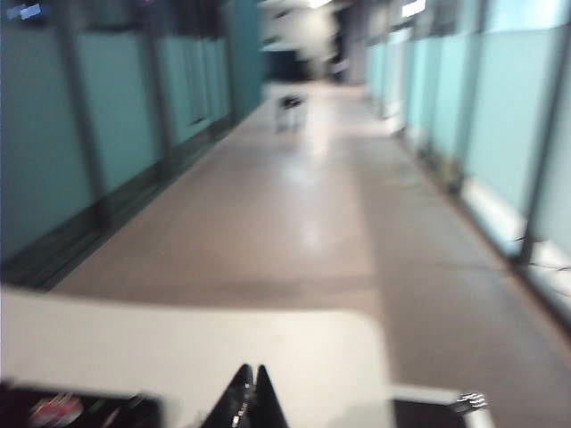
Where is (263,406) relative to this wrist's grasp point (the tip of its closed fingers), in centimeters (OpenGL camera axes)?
(0.4, -0.1, 1.5)

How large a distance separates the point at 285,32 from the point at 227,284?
4798mm

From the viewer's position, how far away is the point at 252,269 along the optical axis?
2.08m

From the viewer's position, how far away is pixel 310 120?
5.68 metres

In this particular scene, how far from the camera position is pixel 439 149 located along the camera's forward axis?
11.181 feet

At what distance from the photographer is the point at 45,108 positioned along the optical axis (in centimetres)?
184.7

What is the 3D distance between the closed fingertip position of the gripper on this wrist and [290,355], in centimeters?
45.7

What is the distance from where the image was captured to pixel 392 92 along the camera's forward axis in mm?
5189

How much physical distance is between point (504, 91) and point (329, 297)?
148.8cm

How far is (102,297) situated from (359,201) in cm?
182.7

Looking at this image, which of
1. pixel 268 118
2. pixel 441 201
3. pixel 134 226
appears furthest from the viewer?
pixel 268 118

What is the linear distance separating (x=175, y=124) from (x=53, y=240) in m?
1.70

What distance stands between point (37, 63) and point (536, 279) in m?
2.46

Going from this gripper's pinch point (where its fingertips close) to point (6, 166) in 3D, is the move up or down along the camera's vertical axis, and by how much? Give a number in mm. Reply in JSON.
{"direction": "up", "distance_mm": 224}

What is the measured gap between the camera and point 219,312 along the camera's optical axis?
2.012 feet

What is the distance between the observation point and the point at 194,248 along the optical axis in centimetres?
229.9

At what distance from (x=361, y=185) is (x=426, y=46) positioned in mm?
1489

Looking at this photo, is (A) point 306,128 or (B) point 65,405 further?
(A) point 306,128

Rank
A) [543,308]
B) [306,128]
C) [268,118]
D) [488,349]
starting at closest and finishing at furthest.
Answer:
1. [488,349]
2. [543,308]
3. [306,128]
4. [268,118]

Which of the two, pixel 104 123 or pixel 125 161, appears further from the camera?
pixel 125 161

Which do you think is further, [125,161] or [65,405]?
[125,161]

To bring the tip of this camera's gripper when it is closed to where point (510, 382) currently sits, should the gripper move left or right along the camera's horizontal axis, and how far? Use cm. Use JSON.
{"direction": "right", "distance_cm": 76.2}

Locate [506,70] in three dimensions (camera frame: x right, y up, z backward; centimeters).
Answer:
(116.2, 76.5, -219.8)

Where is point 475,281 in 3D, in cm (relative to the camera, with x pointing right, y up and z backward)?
(89.8, -33.5, -198.6)

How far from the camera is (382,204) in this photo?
9.600ft

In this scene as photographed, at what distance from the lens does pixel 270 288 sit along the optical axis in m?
1.92

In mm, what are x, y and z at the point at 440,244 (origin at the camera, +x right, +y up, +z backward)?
(866, -186, -2356)
